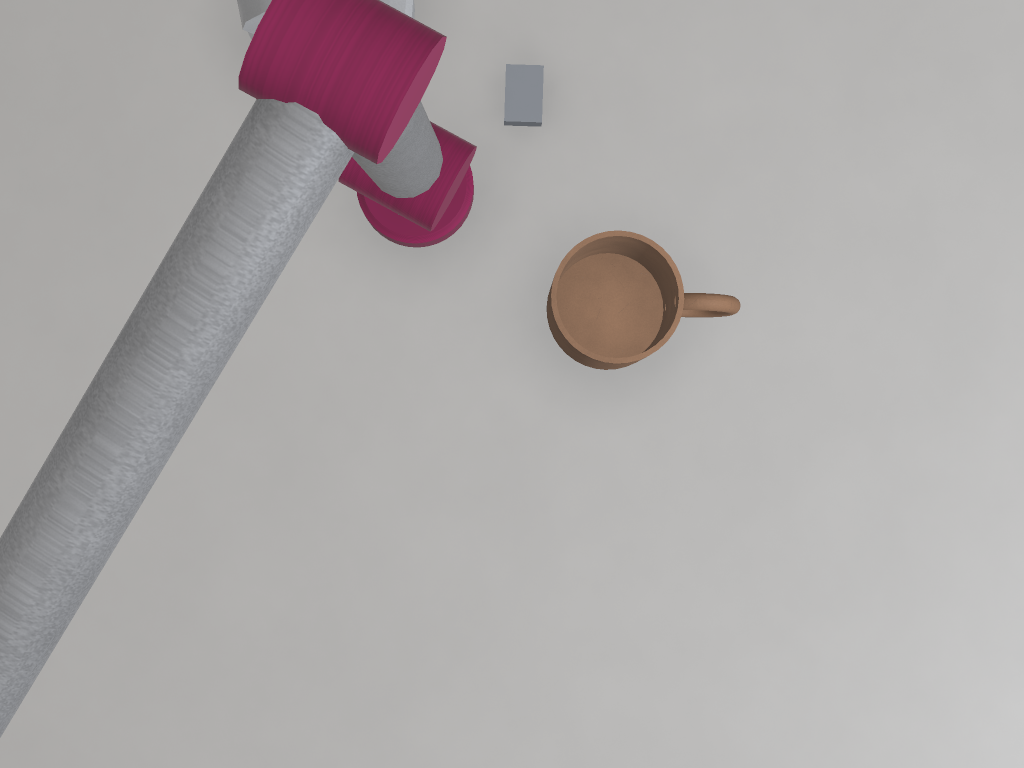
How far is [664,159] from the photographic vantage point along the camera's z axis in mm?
1279

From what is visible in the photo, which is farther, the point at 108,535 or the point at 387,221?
the point at 387,221

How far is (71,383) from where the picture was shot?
127.4cm

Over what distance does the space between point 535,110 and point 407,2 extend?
0.099m

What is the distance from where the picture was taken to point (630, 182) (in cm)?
127.9

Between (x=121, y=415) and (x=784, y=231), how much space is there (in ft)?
1.930

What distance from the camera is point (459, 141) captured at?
3.737 feet

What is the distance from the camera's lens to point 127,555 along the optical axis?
1272mm

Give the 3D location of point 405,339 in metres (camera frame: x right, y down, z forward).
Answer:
(-0.064, -0.027, 1.276)

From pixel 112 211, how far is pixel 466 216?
0.215 meters

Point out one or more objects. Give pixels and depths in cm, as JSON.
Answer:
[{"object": "block", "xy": [523, 95], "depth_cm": 126.2}]

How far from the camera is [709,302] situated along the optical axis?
117.8 centimetres

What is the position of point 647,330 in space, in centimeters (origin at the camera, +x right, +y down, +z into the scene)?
(8.2, -3.2, 127.3)

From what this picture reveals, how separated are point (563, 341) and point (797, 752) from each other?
29.3 cm

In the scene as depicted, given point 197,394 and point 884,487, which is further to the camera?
point 884,487

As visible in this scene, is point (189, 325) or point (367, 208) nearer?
point (189, 325)

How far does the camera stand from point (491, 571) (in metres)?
1.273

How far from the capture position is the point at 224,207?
2.517 feet
